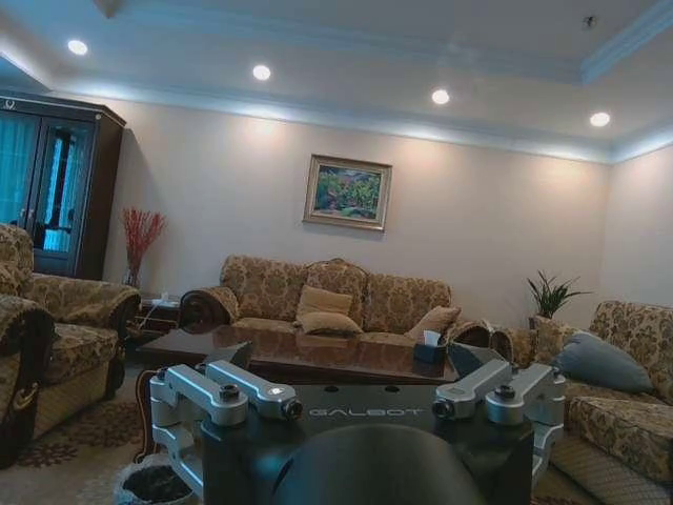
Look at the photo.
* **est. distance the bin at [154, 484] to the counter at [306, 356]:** 87 cm
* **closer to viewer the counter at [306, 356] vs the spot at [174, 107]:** the counter at [306, 356]
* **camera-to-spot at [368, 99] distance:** 386 cm
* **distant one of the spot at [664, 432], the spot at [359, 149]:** the spot at [359, 149]
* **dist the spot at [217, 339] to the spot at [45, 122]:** 283 cm
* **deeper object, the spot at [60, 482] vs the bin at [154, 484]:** the spot at [60, 482]
